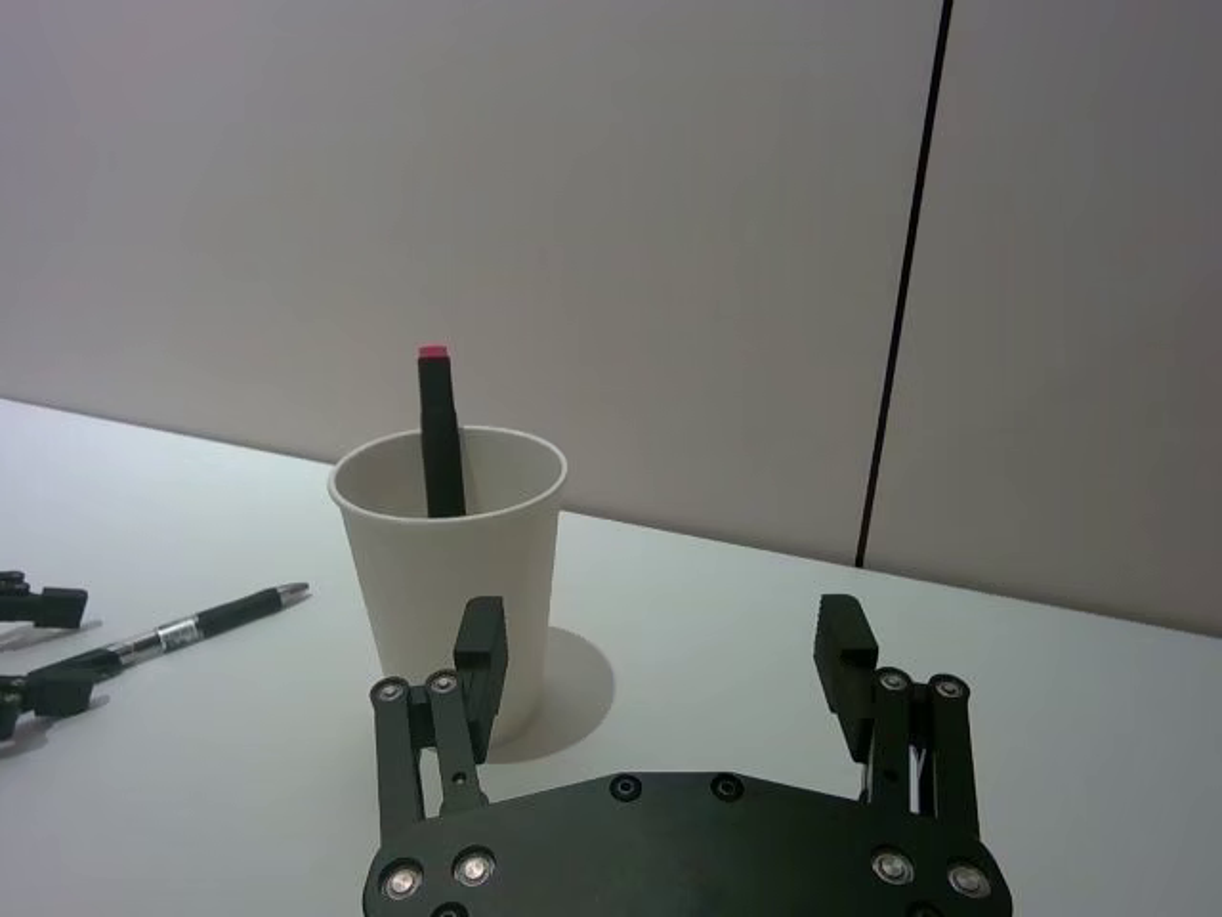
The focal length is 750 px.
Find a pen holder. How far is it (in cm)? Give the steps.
Location: (459, 554)
Endpoints: (356, 570), (550, 592)
Size in the image = sqrt((550 - 356)^2 + (592 - 570)^2) = 195 px
Physical size: about 7.0 cm
Distance = focal length * physical size / size in the image = 750 * 7.0 / 195 = 26.9 cm
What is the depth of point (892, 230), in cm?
37.0
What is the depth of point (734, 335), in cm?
42.1
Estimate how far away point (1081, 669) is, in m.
0.356
